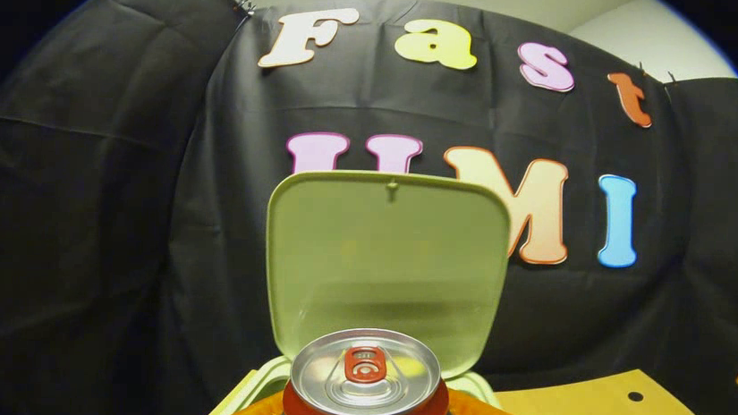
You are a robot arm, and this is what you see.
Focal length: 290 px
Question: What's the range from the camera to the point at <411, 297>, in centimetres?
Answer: 20.1 cm

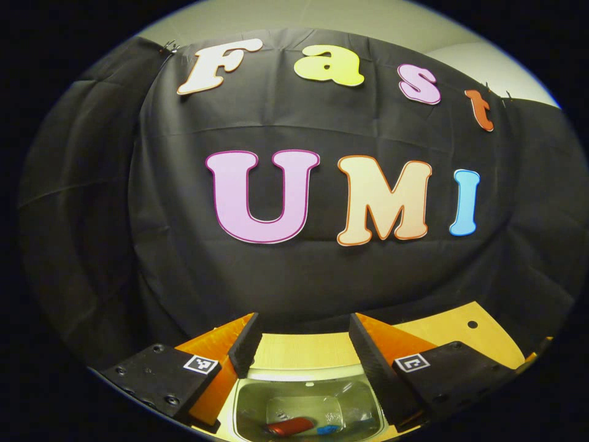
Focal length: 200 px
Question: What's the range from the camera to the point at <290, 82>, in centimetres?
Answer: 42.6 cm

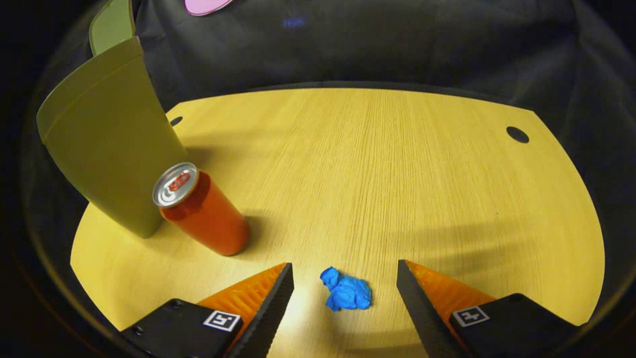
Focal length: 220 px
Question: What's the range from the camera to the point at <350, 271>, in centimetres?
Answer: 17.1 cm

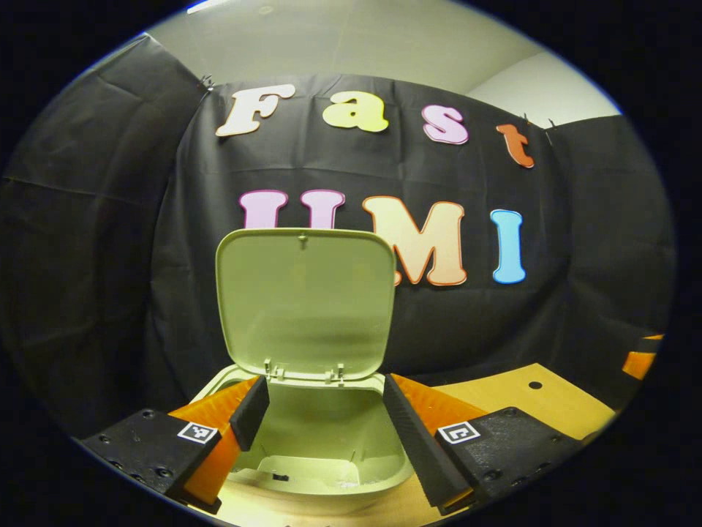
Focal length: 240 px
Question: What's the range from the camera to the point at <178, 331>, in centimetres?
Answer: 59.1 cm

